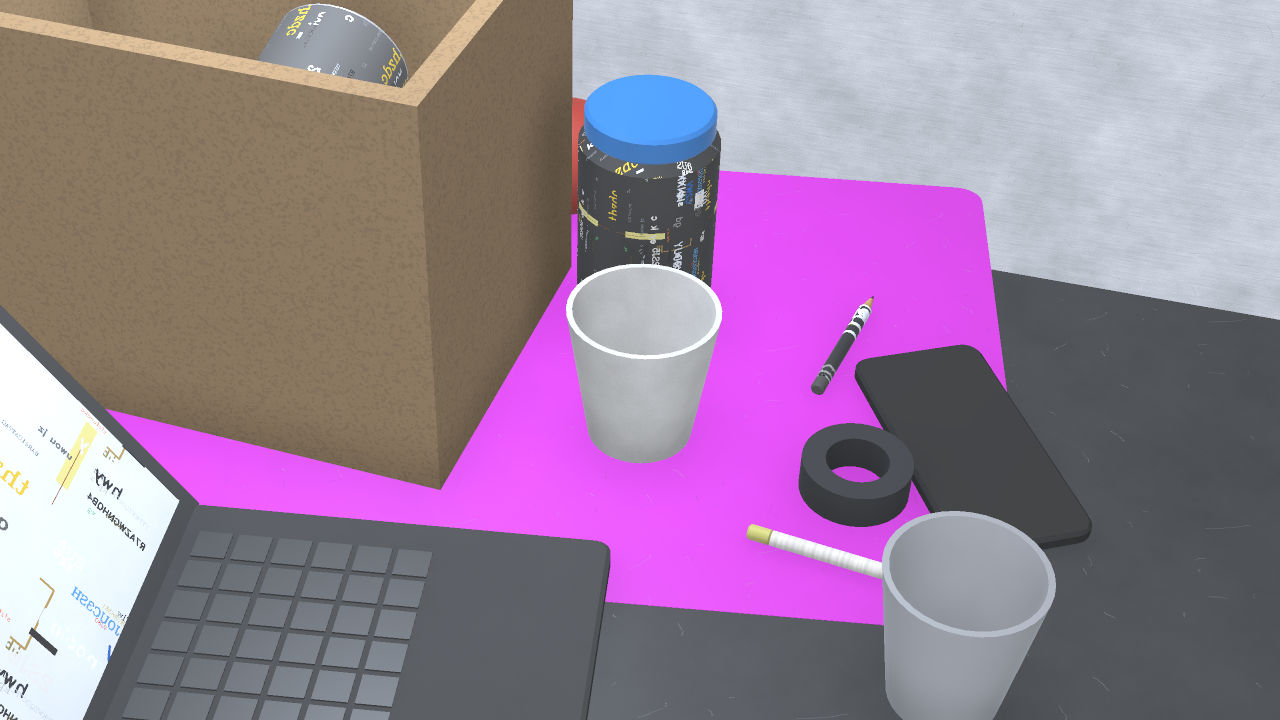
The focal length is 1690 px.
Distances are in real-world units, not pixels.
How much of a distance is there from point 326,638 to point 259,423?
0.147 metres

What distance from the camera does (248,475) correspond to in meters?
0.846

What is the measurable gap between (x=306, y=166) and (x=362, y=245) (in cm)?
4.4

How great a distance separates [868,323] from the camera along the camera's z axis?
95.8 cm

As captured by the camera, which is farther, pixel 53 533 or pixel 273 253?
pixel 273 253

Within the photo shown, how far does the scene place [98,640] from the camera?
0.724 m

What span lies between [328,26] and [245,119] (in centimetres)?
14.2

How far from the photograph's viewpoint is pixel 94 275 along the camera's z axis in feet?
2.700

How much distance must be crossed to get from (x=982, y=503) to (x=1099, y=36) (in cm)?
57.0

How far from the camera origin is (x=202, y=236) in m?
0.785

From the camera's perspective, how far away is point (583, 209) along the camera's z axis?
2.940ft

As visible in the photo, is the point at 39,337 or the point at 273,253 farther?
the point at 39,337

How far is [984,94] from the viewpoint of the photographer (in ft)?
4.361

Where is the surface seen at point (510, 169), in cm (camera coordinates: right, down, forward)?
(-6.4, -9.5, 84.1)

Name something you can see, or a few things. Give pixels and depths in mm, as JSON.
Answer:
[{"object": "jar", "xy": [648, 176], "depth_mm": 858}]

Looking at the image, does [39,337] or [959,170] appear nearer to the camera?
[39,337]

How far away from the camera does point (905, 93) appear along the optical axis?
134.7 cm

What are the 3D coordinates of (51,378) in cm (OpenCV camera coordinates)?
(-26.4, 0.8, 75.7)
